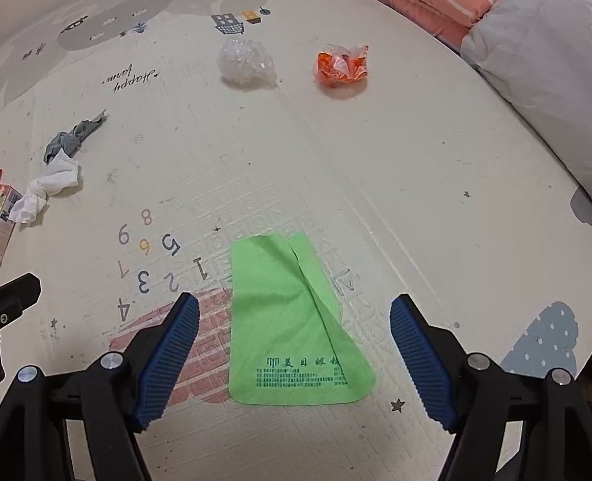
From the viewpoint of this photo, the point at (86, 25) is fifty-nine centimetres away.
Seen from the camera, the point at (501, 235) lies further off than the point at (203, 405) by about seven centimetres.
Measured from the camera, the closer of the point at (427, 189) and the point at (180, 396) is the point at (180, 396).
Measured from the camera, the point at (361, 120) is forty centimetres away.
